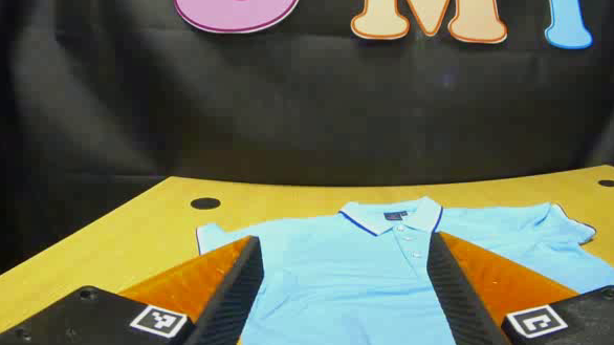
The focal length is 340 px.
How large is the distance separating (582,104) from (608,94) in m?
0.100

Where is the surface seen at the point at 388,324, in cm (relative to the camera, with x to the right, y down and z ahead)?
(6.5, 16.0, 26.9)

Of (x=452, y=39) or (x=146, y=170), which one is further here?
(x=146, y=170)

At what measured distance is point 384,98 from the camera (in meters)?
0.588

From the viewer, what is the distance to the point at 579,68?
1.718 ft

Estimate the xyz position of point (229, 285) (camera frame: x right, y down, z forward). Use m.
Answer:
(-0.025, 0.042, 0.101)

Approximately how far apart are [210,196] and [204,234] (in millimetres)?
185

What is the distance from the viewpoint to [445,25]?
529 mm

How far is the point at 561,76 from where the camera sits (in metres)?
0.537

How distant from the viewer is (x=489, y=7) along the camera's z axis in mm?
499

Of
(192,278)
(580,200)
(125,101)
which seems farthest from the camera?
(125,101)

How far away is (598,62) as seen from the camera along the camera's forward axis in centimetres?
50.8

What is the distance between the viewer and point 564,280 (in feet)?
0.862

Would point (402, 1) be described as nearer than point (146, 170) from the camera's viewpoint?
Yes

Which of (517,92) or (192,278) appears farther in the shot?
(517,92)

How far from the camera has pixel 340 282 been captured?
347 mm

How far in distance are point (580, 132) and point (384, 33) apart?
53.1 cm

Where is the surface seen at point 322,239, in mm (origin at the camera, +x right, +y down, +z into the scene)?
(19, 105, 454)

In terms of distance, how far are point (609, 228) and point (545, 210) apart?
0.118 m

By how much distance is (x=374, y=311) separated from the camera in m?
0.290

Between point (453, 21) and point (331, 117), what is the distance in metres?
0.313

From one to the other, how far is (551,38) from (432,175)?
42.5cm

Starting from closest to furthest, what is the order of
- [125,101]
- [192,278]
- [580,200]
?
1. [192,278]
2. [580,200]
3. [125,101]
